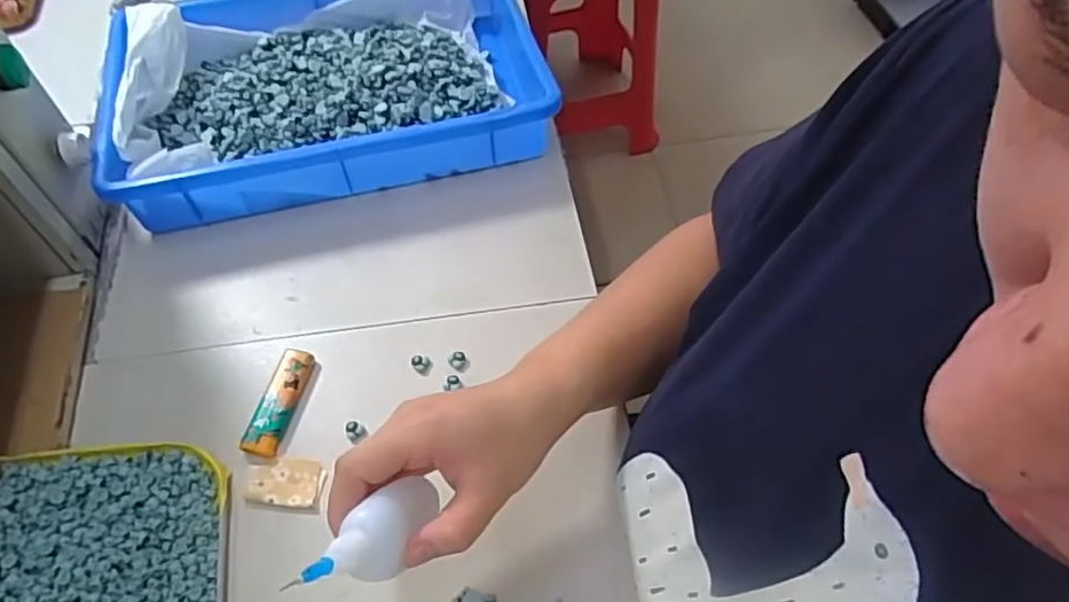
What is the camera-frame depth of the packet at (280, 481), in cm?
43.1
